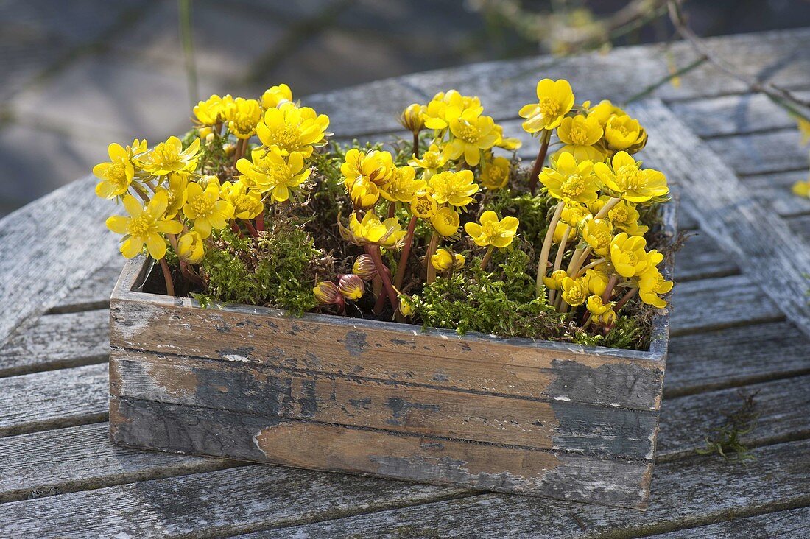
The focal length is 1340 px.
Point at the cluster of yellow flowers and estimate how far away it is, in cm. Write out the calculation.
Location: (596, 205)
Edges: (566, 81), (613, 324)
Apparent span = √((613 − 566)² + (324 − 81)²) = 248 px
Physical span ≈ 11.2 cm
Distance from the camera = focal length × physical span ÷ apparent span = 1340 × 11.2 ÷ 248 = 60.5 cm
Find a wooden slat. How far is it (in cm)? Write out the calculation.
Location: (381, 405)
Edges: (110, 372), (649, 437)
Apparent span = √((649 − 110)² + (437 − 372)²) = 543 px
Physical span ≈ 25.1 cm
Distance from the camera = focal length × physical span ÷ apparent span = 1340 × 25.1 ÷ 543 = 61.9 cm
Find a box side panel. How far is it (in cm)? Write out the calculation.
Location: (386, 355)
Edges: (114, 322), (661, 387)
Apparent span = √((661 − 114)² + (387 − 322)²) = 551 px
Physical span ≈ 24.8 cm
Distance from the camera = focal length × physical span ÷ apparent span = 1340 × 24.8 ÷ 551 = 60.3 cm
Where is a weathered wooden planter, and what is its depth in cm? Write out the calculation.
Location: (386, 399)
Edges: (110, 362), (657, 431)
Apparent span = √((657 − 110)² + (431 − 362)²) = 551 px
Physical span ≈ 25.4 cm
Distance from the camera = focal length × physical span ÷ apparent span = 1340 × 25.4 ÷ 551 = 61.8 cm
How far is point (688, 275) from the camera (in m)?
0.793
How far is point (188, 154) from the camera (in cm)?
60.2
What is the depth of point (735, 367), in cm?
72.5
